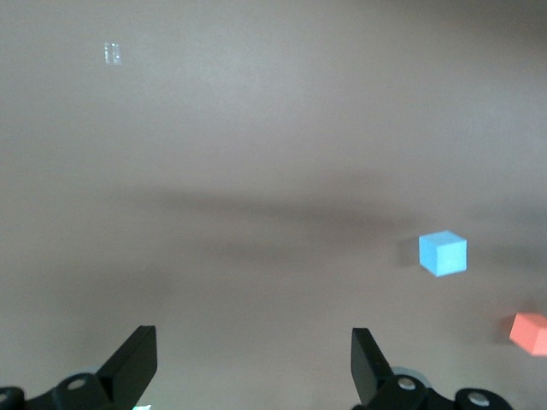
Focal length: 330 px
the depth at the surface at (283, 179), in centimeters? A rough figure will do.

Estimated at 58 cm.

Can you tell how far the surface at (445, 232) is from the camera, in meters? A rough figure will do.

About 0.65 m from the camera.

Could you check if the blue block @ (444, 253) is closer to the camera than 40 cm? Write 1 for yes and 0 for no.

0

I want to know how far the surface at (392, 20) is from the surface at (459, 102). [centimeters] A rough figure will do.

Straight line: 19 cm.

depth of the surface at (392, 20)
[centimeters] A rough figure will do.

The surface at (392, 20) sits about 54 cm away.

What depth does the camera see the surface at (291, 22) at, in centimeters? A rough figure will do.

Looks like 52 cm.

